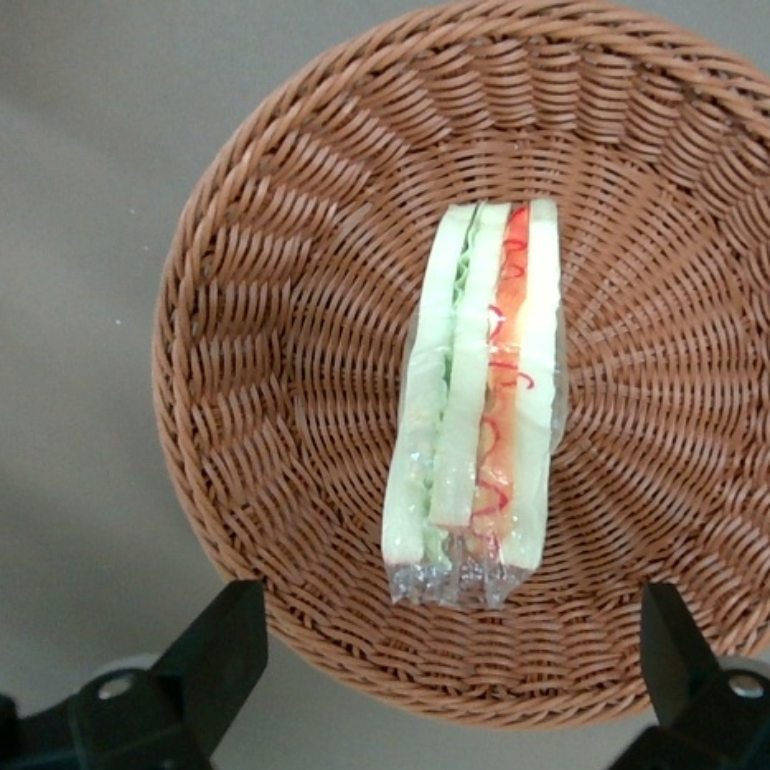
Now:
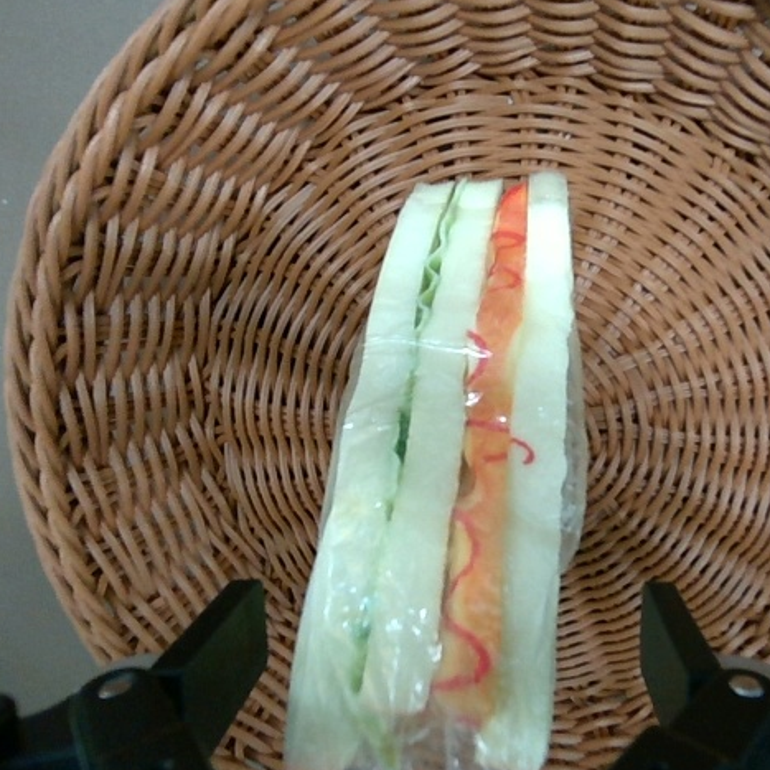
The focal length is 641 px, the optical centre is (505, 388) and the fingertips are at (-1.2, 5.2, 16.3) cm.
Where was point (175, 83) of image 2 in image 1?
[289, 133]
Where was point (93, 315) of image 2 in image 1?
[215, 294]
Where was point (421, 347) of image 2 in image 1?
[457, 314]
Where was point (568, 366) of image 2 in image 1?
[556, 328]
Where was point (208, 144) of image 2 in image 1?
[303, 174]
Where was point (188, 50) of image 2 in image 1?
[302, 112]
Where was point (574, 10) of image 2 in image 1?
[563, 89]
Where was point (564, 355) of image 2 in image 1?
[554, 321]
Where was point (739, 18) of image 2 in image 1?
[673, 100]
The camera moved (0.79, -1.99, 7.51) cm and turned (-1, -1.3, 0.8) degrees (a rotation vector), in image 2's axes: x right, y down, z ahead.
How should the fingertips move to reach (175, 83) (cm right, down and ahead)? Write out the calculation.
Match in image 1: (289, 133)
Lens distortion: small
With the camera's turn undone = (289, 133) rotated by (1, 1.3, -0.8) degrees = (300, 125)
Parallax in x = 300 - 175 = 125 px
Pixels from centre = 300 - 505 = -205 px
Depth = (focal length · move right - pixels from centre · move ahead) / parallax = (641 · 0.79 - (-205) · 7.51) / 125 = (506.39 - (-1539.55)) / 125 = 2045.94 / 125 = 16.4 cm
Right of the camera = (x - centre x) · depth / focal length = (175 - 505) · 16.4 / 641 = -8.4 cm
Down from the camera = (y - centre y) · depth / focal length = (83 - 388) · 16.4 / 641 = -7.8 cm
From the fingertips = (right, down, depth) - fingertips = (-8.4, -7.8, 16.4) - (-1.2, 5.2, 16.3) = (-7.2, -13.0, 0.1) cm
Is that point where the fingertips would close? no
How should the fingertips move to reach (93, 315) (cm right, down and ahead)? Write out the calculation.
Match in image 1: (215, 294)
Lens distortion: small
With the camera's turn undone = (215, 294) rotated by (1, 1.3, -0.8) degrees = (230, 287)
Parallax in x = 230 - 93 = 137 px
Pixels from centre = 230 - 505 = -275 px
Depth = (focal length · move right - pixels from centre · move ahead) / parallax = (641 · 0.79 - (-275) · 7.51) / 137 = (506.39 - (-2065.25)) / 137 = 2571.64 / 137 = 18.8 cm
Right of the camera = (x - centre x) · depth / focal length = (93 - 505) · 18.8 / 641 = -12.1 cm
Down from the camera = (y - centre y) · depth / focal length = (315 - 388) · 18.8 / 641 = -2.1 cm
From the fingertips = (right, down, depth) - fingertips = (-12.1, -2.1, 18.8) - (-1.2, 5.2, 16.3) = (-10.9, -7.3, 2.5) cm
Is that point where the fingertips would close? no
